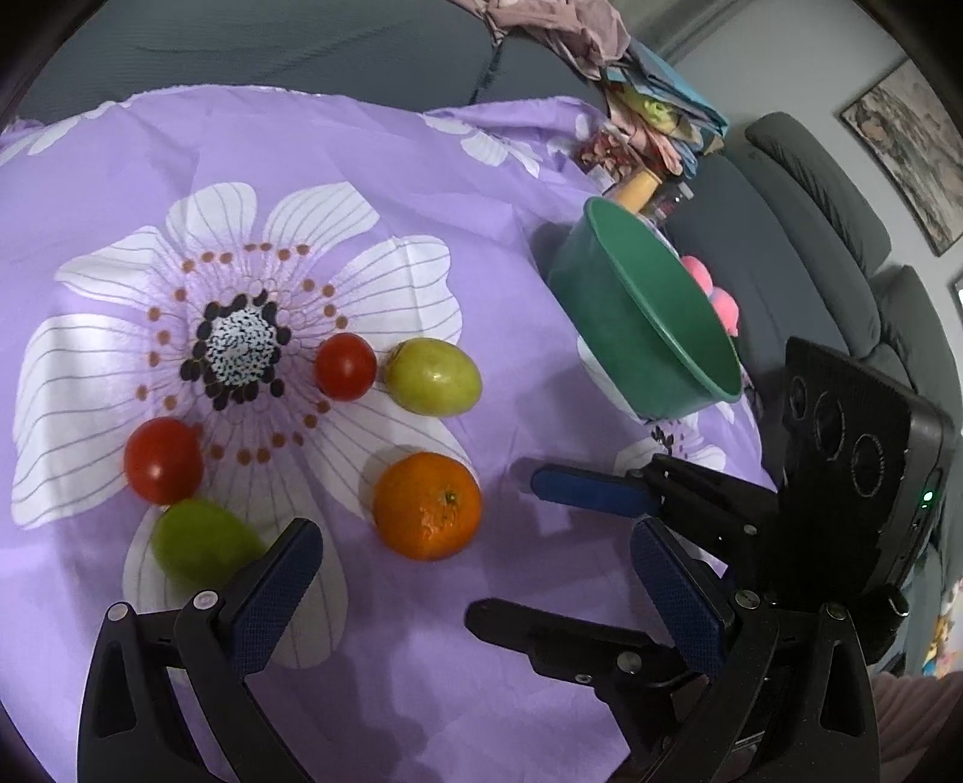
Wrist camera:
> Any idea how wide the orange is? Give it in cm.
4.2
